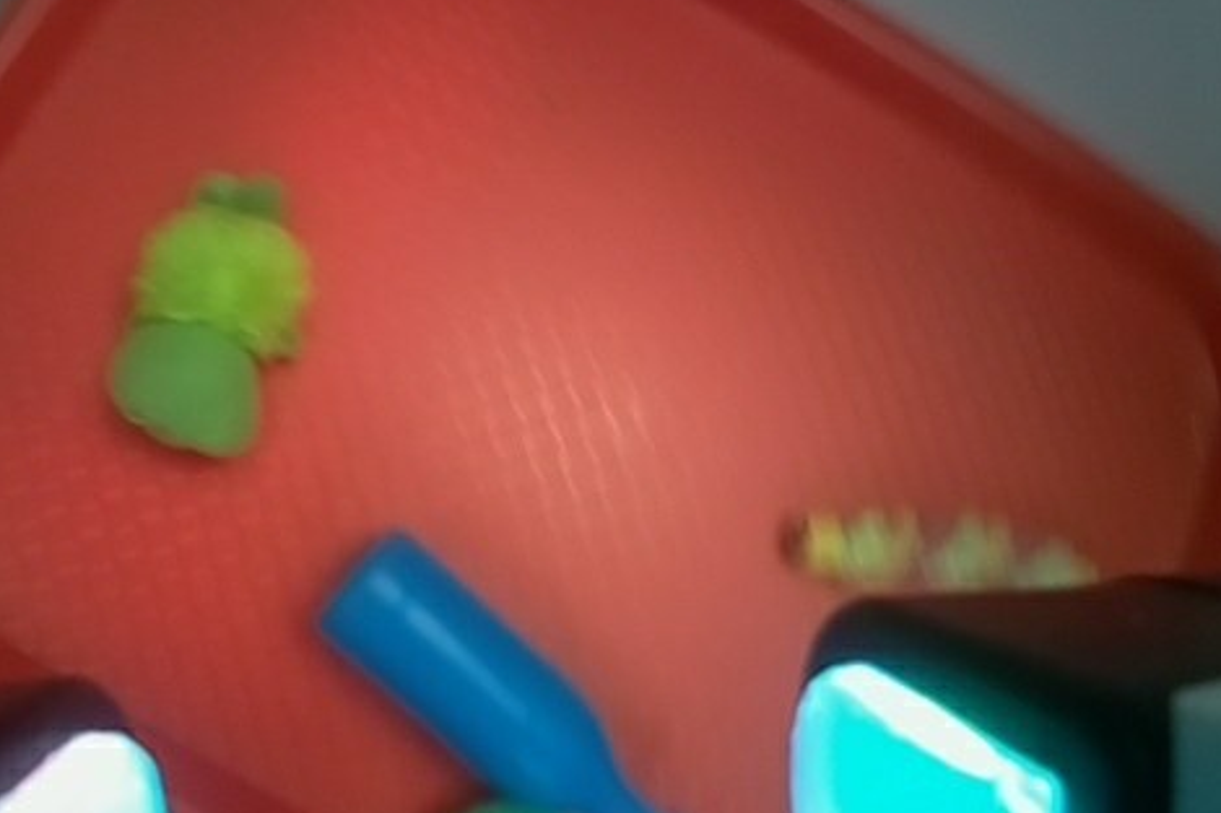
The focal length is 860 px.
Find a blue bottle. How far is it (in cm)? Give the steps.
Position in the image: (406, 622)
Edge pixels: (474, 769), (558, 677)
Apparent span = sqrt((558 - 474)**2 + (769 - 677)**2) = 125 px
Real span ~ 3.0 cm
Distance = focal length * real span / apparent span = 860 * 3.0 / 125 = 20.6 cm
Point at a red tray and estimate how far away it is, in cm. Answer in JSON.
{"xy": [694, 263], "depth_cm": 24.4}
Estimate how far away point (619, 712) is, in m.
0.23
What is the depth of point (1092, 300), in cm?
25.8
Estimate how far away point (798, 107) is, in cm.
25.3
